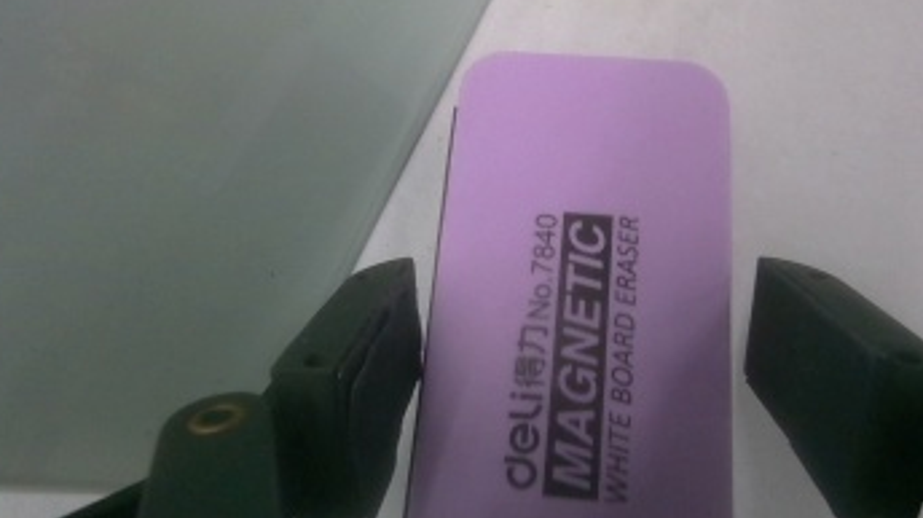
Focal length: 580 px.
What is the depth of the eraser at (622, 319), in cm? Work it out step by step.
Actual size: about 4.2 cm
Edge pixels: (430, 319), (728, 319)
Size in pixels = 728 - 430 = 298 px
Distance = focal length * actual size / size in pixels = 580 * 4.2 / 298 = 8.2 cm
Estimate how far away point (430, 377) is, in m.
0.082
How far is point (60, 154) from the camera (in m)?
0.076
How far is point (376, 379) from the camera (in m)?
0.074
